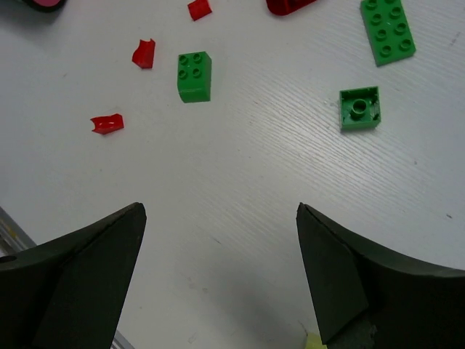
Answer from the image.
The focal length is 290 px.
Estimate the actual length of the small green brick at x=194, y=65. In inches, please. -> around 2.0 in
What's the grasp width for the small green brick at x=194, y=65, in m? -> around 0.036 m
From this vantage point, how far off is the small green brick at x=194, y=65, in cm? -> around 29.9 cm
